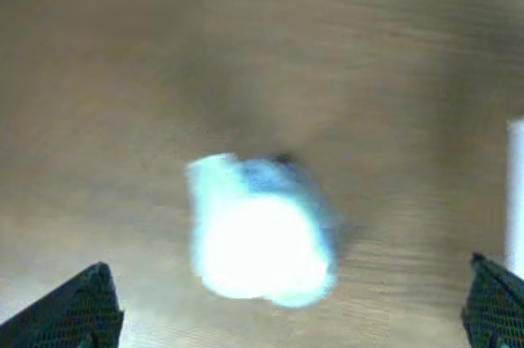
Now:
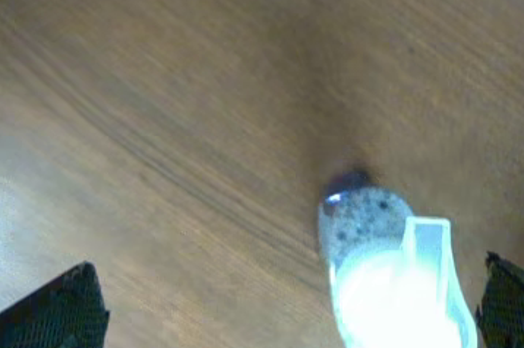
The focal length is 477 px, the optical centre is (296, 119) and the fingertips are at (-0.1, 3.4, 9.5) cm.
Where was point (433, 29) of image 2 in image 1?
[294, 19]
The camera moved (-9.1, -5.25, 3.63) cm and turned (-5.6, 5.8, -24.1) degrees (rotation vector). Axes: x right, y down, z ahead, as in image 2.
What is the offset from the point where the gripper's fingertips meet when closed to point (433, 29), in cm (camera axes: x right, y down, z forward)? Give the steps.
In image 1: (294, 19)
Lens distortion: small
With the camera's turn undone = (294, 19) rotated by (5.6, -5.8, 24.1) degrees = (298, -32)
Disparity in x = 298 − 433 = -135 px
Pixels from centre = 298 − 296 = 2 px
Depth = (focal length × move right − pixels from centre × move ahead) ÷ disparity = (477 × (-9.1) − 2 × 3.63) ÷ (-135) = (-4340.7 − 7.26) ÷ (-135) = -4347.96 ÷ (-135) = 32.2 cm
Right of the camera = (x − centre x) × depth ÷ focal length = (433 − 296) × 32.2 ÷ 477 = 9.2 cm
Down from the camera = (y − centre y) × depth ÷ focal length = (29 − 119) × 32.2 ÷ 477 = -6.1 cm
Offset = (right, down, depth) − fingertips = (9.2, -6.1, 32.2) − (-0.1, 3.4, 9.5) = (9.3, -9.5, 22.7) cm
Is that point where the fingertips would close? no
